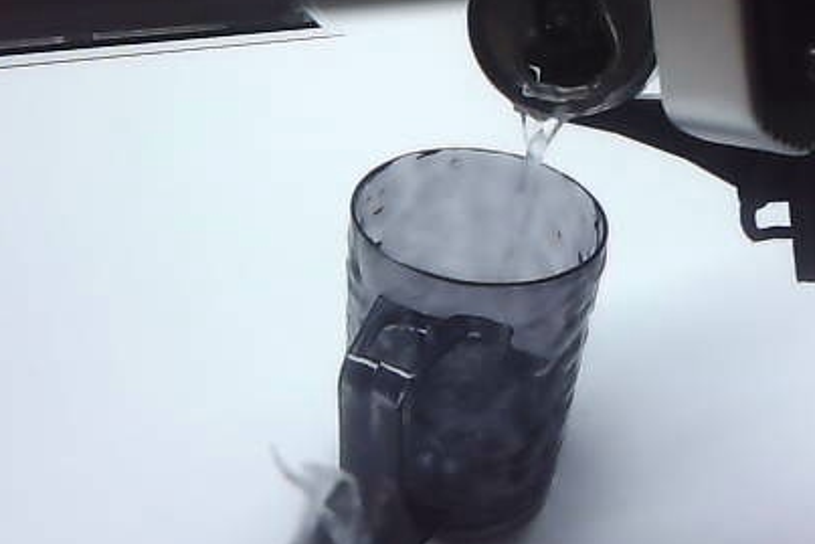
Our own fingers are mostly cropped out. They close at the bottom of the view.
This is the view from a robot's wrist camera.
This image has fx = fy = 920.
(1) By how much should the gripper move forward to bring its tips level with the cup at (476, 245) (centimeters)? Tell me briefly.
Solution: 19.6 cm more.
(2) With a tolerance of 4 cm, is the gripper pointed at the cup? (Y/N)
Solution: N
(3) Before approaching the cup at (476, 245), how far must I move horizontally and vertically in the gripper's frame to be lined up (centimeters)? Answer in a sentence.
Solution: The gripper should go 1.6 cm right and 10.2 cm down.
